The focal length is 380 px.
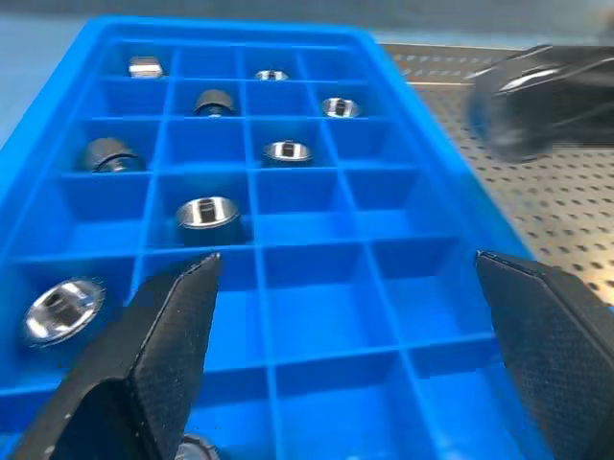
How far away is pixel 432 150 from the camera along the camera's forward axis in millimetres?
212

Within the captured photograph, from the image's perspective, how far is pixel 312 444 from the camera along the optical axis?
138mm

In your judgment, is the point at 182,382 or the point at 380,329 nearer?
the point at 182,382

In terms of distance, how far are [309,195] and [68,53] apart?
7.49 inches

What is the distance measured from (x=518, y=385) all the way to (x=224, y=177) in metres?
0.165

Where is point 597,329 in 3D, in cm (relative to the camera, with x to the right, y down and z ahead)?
(4.8, 1.6, 6.2)

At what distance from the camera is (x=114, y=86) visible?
0.259 metres

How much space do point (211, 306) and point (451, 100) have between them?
1.237 feet

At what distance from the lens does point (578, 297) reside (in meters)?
0.070

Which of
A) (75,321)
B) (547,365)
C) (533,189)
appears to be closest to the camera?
(547,365)

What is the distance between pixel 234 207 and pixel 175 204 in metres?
0.034

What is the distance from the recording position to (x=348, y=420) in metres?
0.147

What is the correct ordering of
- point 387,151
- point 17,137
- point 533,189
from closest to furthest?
point 17,137, point 387,151, point 533,189

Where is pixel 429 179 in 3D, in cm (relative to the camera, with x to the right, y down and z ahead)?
(6.7, -2.9, 21.1)

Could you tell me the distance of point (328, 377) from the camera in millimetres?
149

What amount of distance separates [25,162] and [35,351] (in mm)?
81

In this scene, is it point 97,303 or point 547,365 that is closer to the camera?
point 547,365

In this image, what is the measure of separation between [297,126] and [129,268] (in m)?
0.141

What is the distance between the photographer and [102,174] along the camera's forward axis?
0.635 ft

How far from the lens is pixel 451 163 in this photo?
0.660 ft

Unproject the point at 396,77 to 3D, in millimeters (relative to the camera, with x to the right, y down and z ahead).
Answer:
(63, -112, 270)

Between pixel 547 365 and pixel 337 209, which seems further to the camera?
pixel 337 209

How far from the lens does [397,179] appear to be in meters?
0.222
